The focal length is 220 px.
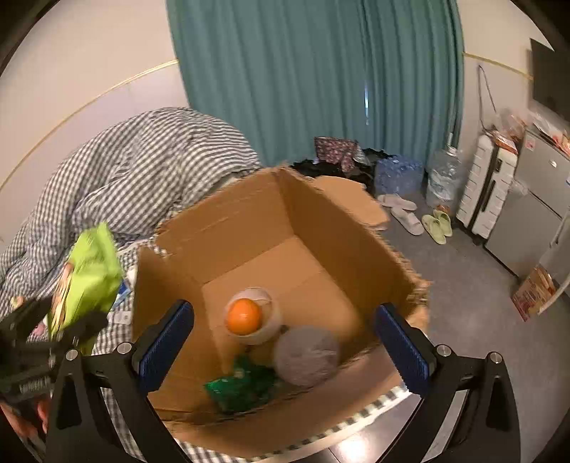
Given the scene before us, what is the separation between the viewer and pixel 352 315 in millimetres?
279

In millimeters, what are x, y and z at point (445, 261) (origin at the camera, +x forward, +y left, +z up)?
(1042, -940, -131)

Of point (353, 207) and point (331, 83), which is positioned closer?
point (353, 207)

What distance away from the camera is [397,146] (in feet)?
5.878

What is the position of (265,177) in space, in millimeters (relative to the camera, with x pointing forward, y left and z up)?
(327, 31, 94)

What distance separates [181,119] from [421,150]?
185.0cm

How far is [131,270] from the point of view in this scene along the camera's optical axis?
0.404 m

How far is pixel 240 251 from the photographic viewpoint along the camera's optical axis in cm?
38.4

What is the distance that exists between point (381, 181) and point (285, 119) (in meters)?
0.876

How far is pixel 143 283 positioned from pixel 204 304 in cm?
13.2

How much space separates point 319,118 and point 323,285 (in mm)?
1746

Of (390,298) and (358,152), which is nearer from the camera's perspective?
(390,298)

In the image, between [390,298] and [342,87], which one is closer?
[390,298]

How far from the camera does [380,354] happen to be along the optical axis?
112mm

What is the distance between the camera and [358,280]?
0.798 feet

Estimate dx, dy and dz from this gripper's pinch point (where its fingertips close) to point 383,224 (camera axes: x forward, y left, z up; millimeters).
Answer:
(61, -91, 50)

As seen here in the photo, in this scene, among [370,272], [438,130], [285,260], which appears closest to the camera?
[370,272]

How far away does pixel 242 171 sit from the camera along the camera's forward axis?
0.619 meters

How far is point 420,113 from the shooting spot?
1.335m

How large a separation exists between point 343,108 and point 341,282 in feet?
6.170

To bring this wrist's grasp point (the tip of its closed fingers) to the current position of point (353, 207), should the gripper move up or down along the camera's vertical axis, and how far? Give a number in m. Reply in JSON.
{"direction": "up", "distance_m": 0.068}

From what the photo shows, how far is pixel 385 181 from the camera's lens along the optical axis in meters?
1.458

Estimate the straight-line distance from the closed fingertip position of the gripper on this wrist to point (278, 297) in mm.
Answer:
210

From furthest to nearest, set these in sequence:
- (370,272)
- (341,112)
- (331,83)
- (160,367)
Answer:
(341,112)
(331,83)
(370,272)
(160,367)

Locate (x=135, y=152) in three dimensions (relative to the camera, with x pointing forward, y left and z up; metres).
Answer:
(0.473, 0.417, 0.239)

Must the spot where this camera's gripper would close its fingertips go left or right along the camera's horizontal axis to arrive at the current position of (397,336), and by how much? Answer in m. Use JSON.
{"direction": "right", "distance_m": 0.047}

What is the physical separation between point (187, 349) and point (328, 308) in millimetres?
201
